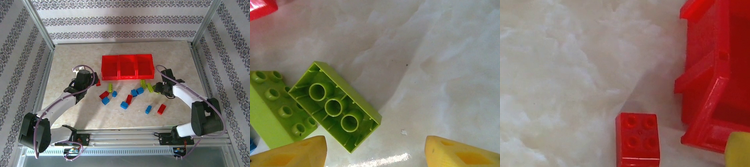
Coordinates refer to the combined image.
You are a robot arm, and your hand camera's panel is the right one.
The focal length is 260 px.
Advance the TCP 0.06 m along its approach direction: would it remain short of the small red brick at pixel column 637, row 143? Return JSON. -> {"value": true}
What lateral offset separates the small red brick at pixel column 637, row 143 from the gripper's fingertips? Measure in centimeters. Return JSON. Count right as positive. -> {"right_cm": 3.4}
